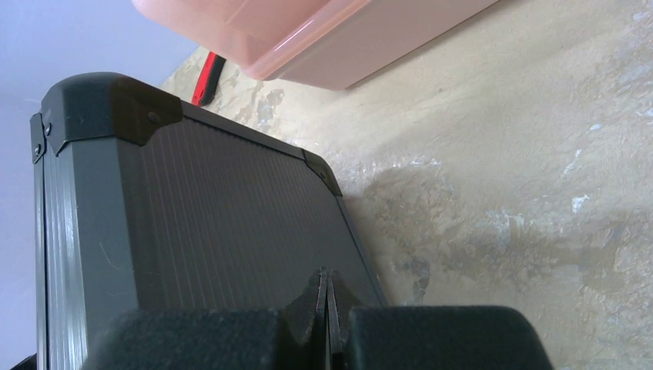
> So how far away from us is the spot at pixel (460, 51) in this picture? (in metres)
That's 0.284 m.
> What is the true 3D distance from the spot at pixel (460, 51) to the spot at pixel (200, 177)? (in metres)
The distance is about 0.239 m.
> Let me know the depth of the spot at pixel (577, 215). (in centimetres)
Roughly 22.4 cm.
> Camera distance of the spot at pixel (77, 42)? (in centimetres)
Maybe 57.8 cm.
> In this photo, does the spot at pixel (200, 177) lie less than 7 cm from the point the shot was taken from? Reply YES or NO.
NO.
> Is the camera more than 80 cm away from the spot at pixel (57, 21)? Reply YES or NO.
NO.
